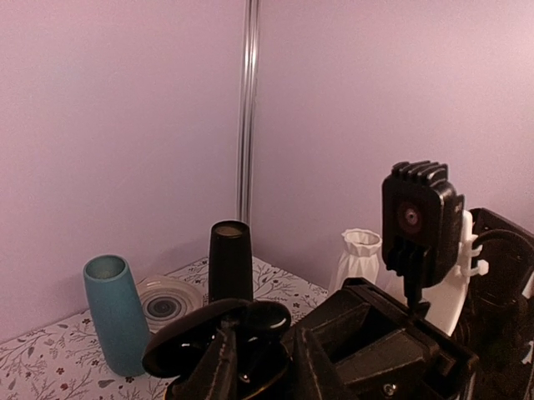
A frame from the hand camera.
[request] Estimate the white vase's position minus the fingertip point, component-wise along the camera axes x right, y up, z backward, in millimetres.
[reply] (153, -52, -343)
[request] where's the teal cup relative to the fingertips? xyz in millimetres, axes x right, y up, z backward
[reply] (-214, -144, -264)
